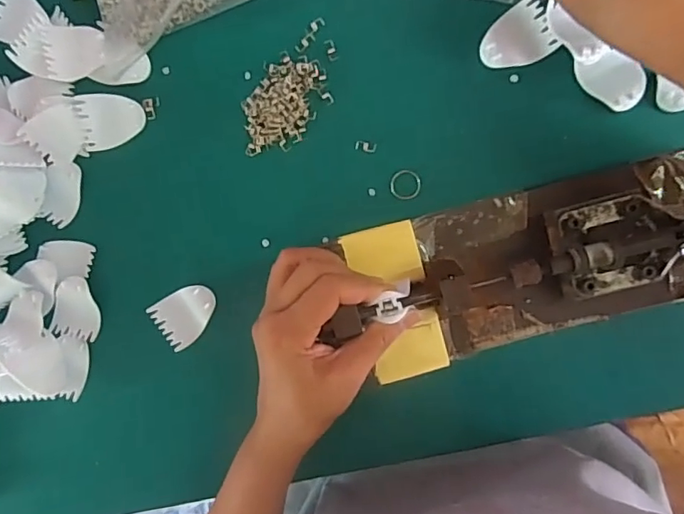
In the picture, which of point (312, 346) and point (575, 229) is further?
point (575, 229)

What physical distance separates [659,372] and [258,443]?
339 mm

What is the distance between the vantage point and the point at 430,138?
0.39 metres

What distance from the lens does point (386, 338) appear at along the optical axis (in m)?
0.34

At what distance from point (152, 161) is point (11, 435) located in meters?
0.24

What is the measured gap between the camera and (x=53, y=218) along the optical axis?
37.7cm

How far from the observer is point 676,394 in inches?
18.08

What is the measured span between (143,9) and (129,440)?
31.8cm

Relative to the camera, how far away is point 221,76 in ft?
1.26

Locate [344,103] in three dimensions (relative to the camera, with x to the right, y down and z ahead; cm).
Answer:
(0.0, -10.8, 38.6)

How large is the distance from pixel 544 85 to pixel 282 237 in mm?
208

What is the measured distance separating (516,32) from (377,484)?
33.7cm

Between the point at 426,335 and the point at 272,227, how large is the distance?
0.14m

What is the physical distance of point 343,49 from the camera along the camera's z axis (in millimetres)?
383

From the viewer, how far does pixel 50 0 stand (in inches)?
14.89

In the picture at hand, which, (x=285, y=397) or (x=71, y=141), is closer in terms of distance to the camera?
(x=285, y=397)

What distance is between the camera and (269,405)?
1.098 feet

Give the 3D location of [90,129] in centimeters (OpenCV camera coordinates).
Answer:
(-18.6, -9.4, 37.7)

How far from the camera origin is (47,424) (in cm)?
37.8

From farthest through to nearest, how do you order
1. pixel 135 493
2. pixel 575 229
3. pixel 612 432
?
pixel 612 432 → pixel 135 493 → pixel 575 229

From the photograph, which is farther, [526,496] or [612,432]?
[612,432]

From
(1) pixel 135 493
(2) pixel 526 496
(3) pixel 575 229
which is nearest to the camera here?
(2) pixel 526 496

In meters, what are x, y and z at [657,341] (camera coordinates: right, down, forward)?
(0.254, 0.070, 0.466)
